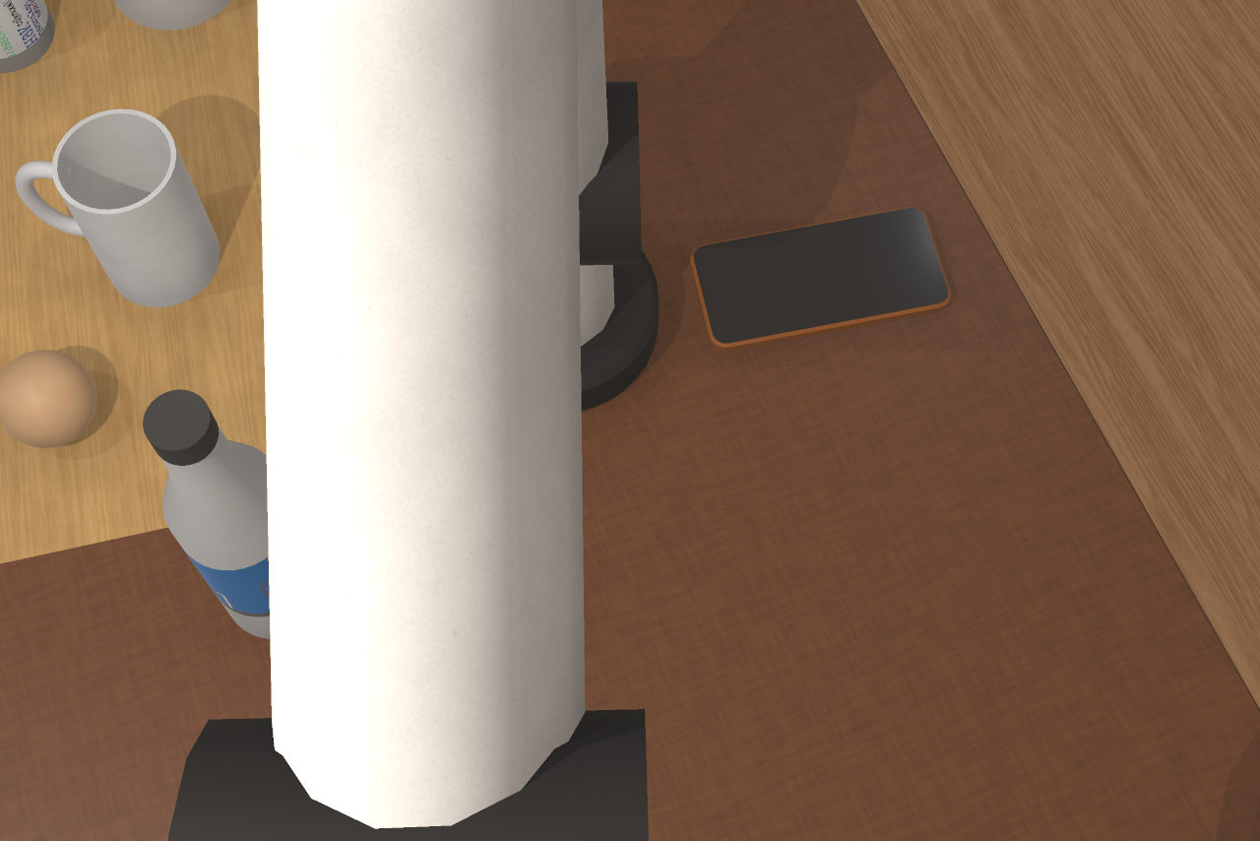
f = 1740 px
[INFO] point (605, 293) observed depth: 982mm
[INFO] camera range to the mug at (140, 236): 986mm
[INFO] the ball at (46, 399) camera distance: 977mm
